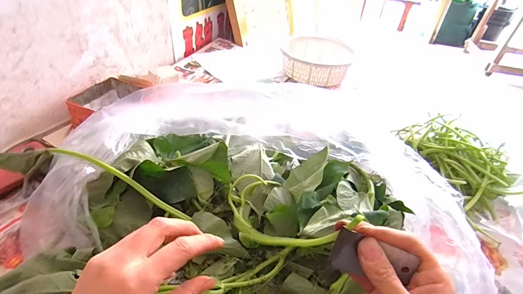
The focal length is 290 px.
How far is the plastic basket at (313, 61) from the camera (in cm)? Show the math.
Edge pixels: (283, 59), (354, 59)
Physical span ≈ 18.8 cm
Span in pixels = 354 - 283 = 71 px
Depth = focal length * physical span / span in pixels = 290 * 18.8 / 71 = 76.8 cm
